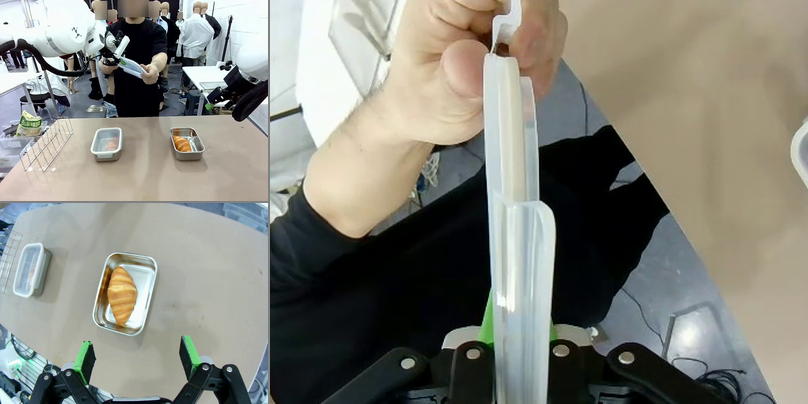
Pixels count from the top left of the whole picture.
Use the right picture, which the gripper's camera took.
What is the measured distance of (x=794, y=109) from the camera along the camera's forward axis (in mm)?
399

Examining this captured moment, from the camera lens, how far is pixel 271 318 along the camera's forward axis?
416mm

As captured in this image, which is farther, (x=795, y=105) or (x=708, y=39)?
(x=708, y=39)

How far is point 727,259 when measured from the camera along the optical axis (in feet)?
1.759

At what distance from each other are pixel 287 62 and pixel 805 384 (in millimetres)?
2598

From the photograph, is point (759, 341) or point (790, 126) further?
point (759, 341)

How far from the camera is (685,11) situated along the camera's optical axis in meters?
0.439

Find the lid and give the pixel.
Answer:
(511,289)

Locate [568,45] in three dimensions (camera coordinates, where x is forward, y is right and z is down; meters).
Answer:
(0.575, 0.045, -0.224)

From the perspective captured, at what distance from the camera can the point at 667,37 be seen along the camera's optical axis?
0.472 m

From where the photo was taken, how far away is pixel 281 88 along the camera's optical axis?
2.146m

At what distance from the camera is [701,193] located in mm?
528

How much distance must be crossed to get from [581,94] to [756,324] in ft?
4.417

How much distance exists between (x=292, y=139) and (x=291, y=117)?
0.241 metres

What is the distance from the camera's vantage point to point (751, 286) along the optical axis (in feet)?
1.714

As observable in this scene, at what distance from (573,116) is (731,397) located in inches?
61.44

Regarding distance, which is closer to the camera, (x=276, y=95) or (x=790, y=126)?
(x=790, y=126)

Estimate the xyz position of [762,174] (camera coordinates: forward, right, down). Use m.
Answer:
(0.457, 0.269, -0.030)
